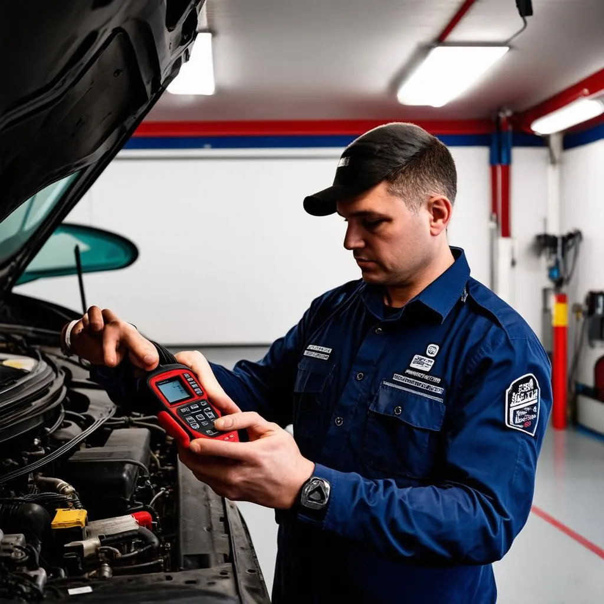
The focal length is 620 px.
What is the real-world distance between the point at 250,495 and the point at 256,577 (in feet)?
1.22

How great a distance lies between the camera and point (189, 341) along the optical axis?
6.18 m

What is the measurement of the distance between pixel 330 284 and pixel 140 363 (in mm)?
4974

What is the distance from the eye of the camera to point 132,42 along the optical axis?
112 cm

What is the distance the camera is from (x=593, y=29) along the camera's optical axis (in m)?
3.85

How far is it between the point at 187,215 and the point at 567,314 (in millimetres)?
3786

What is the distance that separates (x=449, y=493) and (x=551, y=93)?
527 centimetres

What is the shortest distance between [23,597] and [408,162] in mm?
1116

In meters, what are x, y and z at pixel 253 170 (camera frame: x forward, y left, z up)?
(6.13, 0.48, 1.30)

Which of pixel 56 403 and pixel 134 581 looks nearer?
pixel 134 581

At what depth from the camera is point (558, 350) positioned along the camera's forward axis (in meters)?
5.79

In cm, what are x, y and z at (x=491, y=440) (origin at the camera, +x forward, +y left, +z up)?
(112, -34, -25)

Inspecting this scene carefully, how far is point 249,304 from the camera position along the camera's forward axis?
6.18 meters

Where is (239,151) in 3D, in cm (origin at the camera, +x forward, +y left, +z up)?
(611, 62, 148)

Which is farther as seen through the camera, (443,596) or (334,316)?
(334,316)

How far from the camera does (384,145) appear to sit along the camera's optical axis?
4.29ft

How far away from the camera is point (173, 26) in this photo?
1205 mm

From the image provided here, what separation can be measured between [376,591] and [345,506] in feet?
1.15

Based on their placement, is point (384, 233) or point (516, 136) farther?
point (516, 136)

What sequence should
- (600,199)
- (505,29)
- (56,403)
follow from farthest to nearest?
(600,199) > (505,29) > (56,403)

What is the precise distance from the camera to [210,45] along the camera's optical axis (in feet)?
12.3

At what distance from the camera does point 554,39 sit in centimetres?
401

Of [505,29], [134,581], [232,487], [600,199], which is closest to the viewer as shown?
[232,487]
